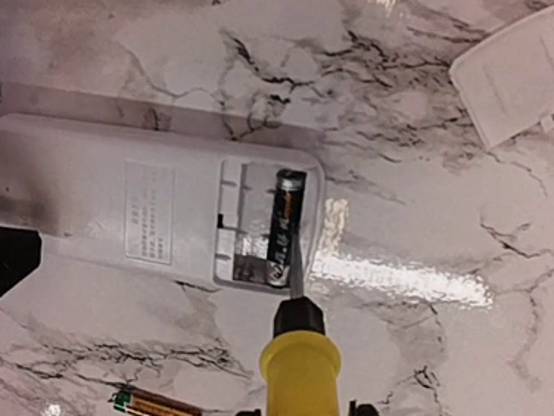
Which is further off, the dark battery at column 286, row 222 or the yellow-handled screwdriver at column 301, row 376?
dark battery
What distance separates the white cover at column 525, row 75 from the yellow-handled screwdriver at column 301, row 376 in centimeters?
12.5
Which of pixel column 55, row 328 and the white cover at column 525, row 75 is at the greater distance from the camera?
pixel column 55, row 328
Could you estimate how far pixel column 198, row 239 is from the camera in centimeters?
17.8
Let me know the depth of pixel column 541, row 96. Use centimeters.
15.7
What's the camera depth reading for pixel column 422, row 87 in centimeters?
16.5
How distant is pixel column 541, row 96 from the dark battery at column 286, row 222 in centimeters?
9.9
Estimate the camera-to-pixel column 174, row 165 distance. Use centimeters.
16.9
